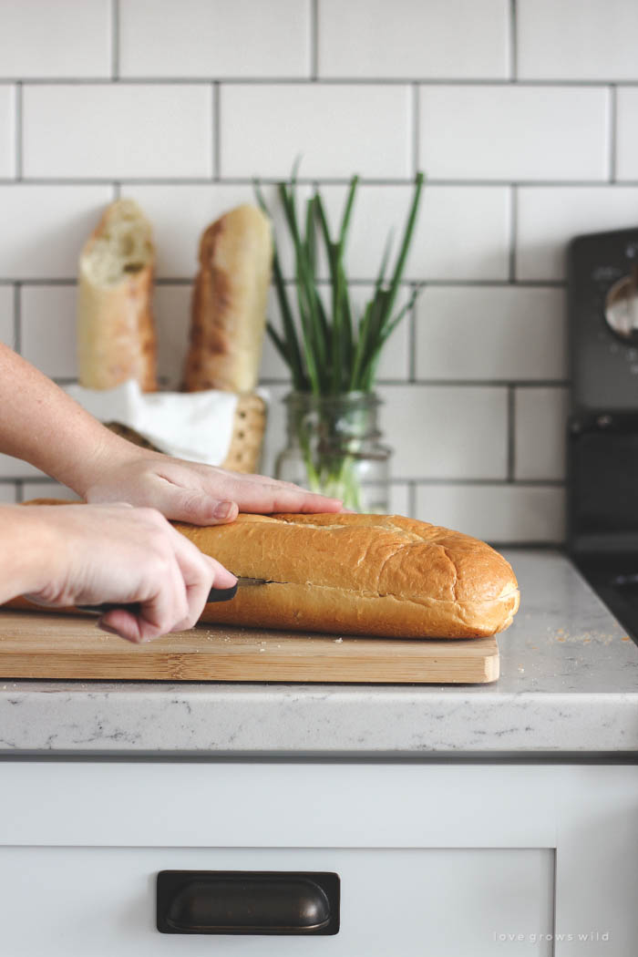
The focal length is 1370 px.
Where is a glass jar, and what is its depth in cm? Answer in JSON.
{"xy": [336, 448], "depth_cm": 110.3}
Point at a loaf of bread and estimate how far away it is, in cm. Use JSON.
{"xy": [359, 575], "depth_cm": 81.7}
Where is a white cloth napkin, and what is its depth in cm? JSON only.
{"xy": [169, 417], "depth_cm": 105.8}
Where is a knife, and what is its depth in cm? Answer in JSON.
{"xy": [211, 598], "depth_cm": 75.5}
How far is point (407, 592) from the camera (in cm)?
80.7
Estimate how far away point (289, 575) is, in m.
0.83
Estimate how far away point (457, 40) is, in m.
1.16
